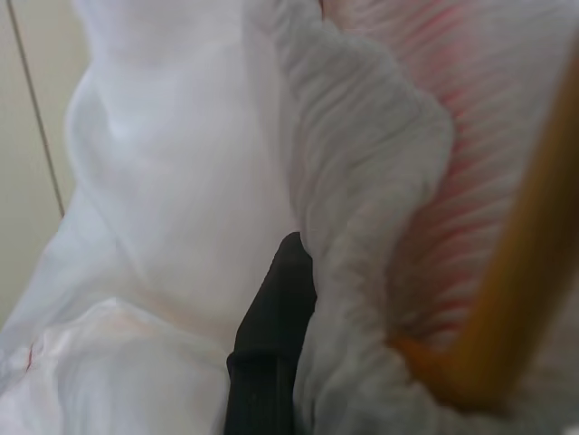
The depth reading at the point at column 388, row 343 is 8.5 centimeters.
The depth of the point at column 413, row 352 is 8.7 centimeters.
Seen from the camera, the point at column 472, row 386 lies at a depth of 8.4 centimeters.
